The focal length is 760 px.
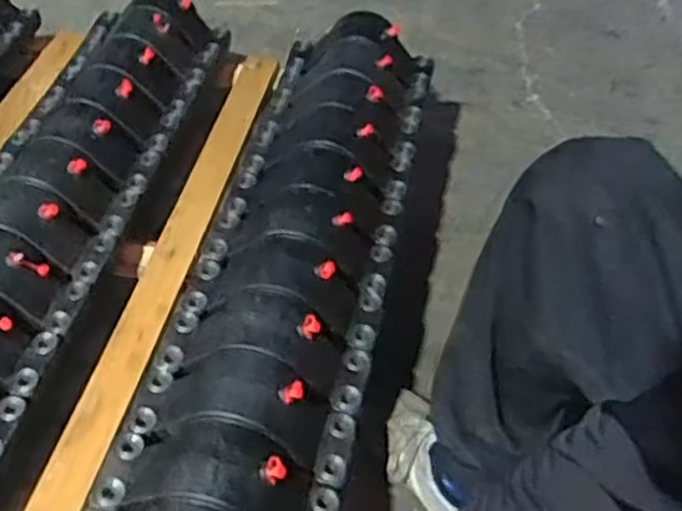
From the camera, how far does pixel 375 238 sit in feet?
3.160

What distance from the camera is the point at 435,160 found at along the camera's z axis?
4.147 feet

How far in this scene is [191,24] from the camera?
122.4 cm

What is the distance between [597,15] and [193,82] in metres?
0.794

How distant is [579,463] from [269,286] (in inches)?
17.88

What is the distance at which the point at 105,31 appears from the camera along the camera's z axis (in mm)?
1236

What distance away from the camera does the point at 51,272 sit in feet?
2.918

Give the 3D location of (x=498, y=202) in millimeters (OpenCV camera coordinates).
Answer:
(246, -83, 1219)

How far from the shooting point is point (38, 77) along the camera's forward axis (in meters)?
1.234

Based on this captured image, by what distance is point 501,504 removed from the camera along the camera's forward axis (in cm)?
47.9

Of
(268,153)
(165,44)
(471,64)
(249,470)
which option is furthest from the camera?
(471,64)

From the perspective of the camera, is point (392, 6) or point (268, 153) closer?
point (268, 153)

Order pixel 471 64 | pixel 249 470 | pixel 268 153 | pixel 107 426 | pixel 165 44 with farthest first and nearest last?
pixel 471 64, pixel 165 44, pixel 268 153, pixel 107 426, pixel 249 470

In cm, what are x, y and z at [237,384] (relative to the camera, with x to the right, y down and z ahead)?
(-10.0, 12.5, 72.9)

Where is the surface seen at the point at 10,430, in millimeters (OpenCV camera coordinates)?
(-345, 183, 773)

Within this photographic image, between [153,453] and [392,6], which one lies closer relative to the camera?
[153,453]

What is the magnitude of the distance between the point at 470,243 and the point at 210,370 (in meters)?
0.532

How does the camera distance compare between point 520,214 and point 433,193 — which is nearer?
point 520,214

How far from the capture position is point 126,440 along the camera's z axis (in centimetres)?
76.0

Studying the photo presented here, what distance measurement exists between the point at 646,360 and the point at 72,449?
1.904 feet

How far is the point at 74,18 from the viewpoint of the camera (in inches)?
60.42

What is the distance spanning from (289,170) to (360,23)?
32.2 cm

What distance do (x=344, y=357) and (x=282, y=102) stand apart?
0.472m
